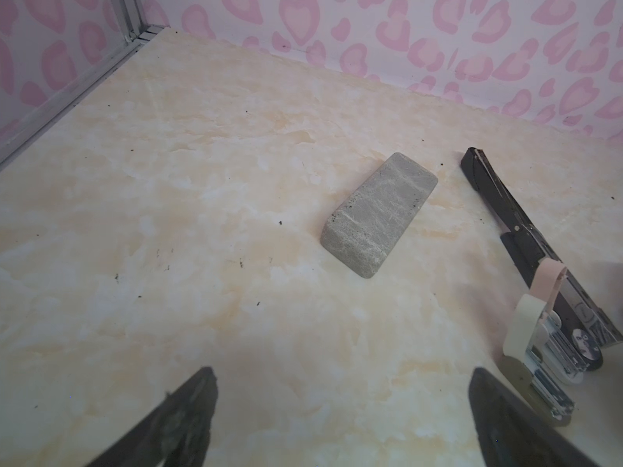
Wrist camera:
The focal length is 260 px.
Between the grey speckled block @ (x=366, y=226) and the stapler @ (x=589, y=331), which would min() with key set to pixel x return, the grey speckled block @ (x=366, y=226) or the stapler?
the grey speckled block
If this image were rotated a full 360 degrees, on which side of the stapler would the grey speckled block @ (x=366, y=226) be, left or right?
left
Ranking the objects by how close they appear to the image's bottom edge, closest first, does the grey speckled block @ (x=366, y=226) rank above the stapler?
no
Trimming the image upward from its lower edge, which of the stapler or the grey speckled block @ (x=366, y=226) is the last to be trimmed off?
the grey speckled block
